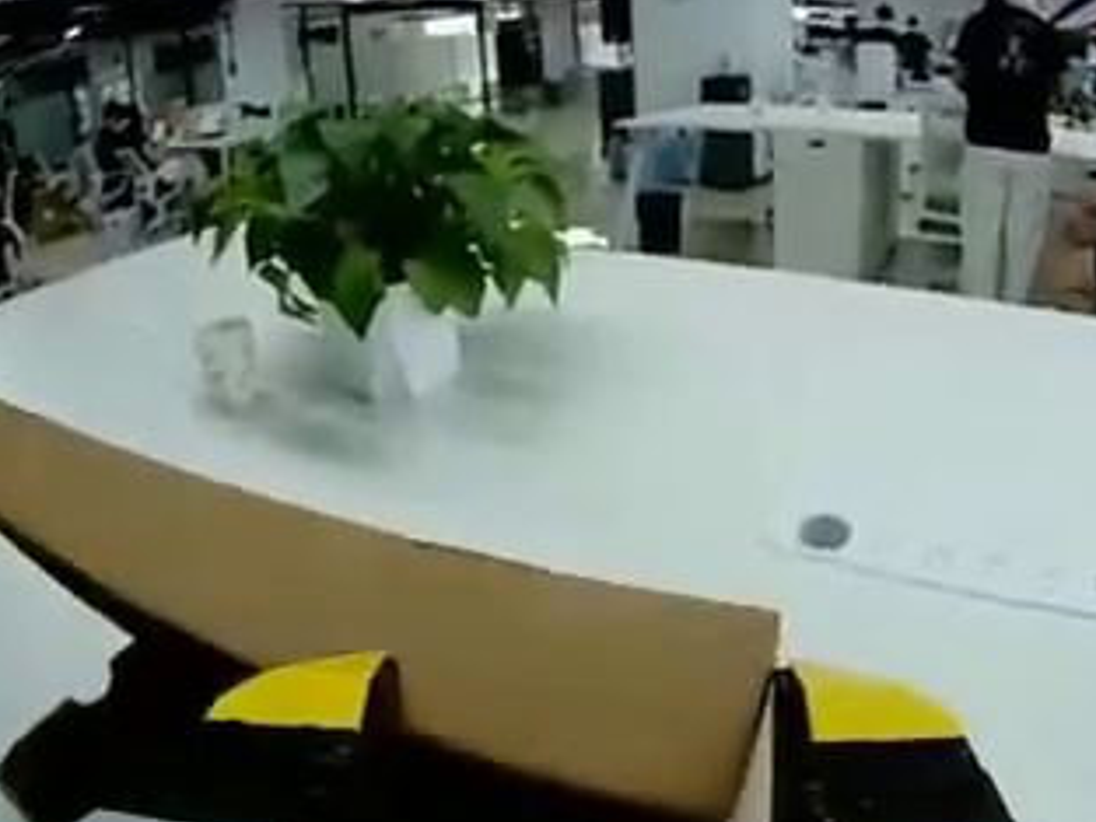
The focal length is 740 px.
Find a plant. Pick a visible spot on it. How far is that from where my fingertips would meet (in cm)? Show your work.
Where the fingertips would meet: pixel (641, 624), depth ≈ 12.8 cm
Plant: pixel (428, 197), depth ≈ 63.9 cm
Forward = object depth − fingertip depth = 63.9 − 12.8 = 51.1 cm
Right of the fingertips ≈ -14.4 cm
Down from the fingertips ≈ -16.6 cm
Total distance = √(forward² + right² + down²) = √(51.1² + (-14.4)² + (-16.6)²) = 55.6 cm
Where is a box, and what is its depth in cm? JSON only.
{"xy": [586, 739], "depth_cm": 9.7}
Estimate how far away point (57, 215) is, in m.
4.582
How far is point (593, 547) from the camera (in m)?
0.503
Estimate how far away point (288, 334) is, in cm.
94.6
